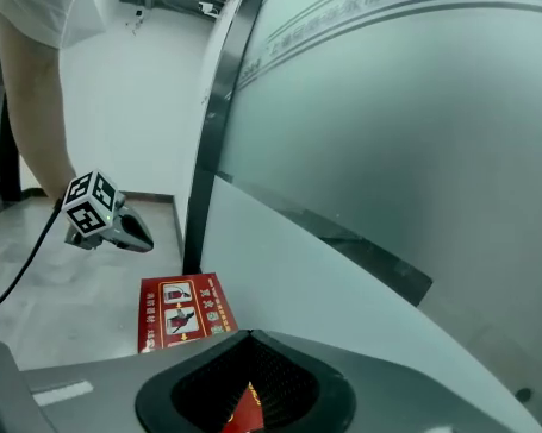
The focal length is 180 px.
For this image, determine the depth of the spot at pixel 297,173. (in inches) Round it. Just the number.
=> 16
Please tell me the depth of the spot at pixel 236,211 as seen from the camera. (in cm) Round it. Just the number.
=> 70
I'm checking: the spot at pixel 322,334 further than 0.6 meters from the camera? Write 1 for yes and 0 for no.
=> 0
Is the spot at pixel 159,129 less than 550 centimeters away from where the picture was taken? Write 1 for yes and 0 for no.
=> 1
